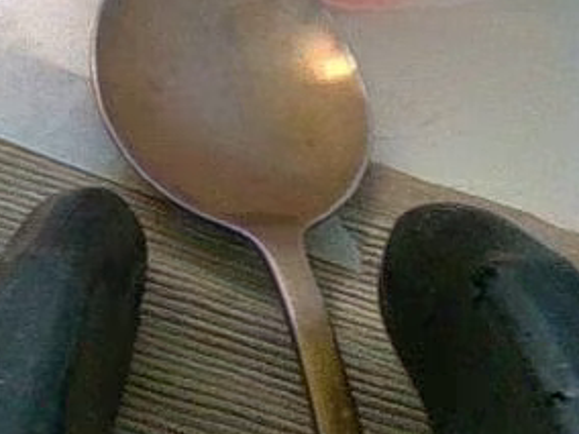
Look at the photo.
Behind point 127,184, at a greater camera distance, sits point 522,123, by 2.8 centimetres.
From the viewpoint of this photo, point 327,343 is 10.3 centimetres away.
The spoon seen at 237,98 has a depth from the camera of 12.1 centimetres.
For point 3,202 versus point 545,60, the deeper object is point 545,60.
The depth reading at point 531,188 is 13.2 centimetres.
